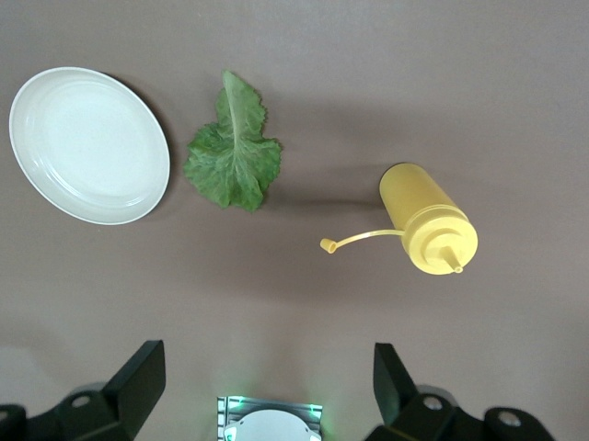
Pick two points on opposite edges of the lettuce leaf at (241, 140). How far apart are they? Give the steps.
Physical span: about 14.2 cm
Edges: (212, 201), (260, 103)
Apparent span = sqrt((260 - 212)^2 + (201 - 103)^2) = 109 px
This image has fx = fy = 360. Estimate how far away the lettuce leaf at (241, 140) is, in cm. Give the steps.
Depth = focal length * physical span / apparent span = 360 * 14.2 / 109 = 46.9 cm
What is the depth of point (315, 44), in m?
0.399
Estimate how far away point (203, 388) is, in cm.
65.2
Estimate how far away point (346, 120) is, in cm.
43.5
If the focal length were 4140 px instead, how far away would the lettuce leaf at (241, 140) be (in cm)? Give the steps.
Depth = focal length * physical span / apparent span = 4140 * 14.2 / 109 = 539.3 cm
